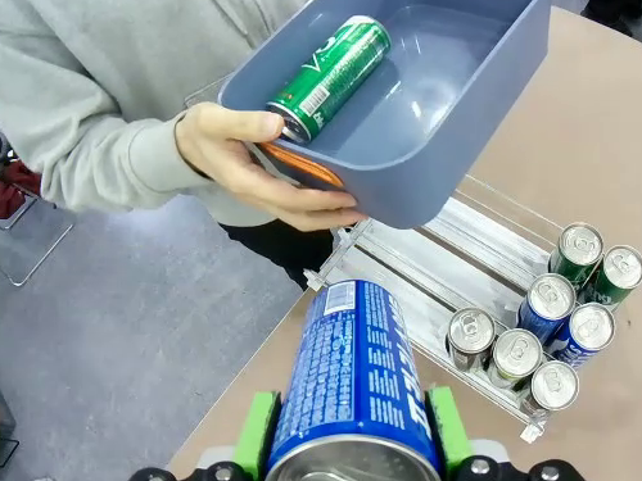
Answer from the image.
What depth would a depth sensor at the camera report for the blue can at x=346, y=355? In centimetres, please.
14.0

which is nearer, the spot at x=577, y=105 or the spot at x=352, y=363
spot at x=352, y=363

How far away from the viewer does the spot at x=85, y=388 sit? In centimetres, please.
171.6

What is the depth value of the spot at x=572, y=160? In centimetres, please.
64.5

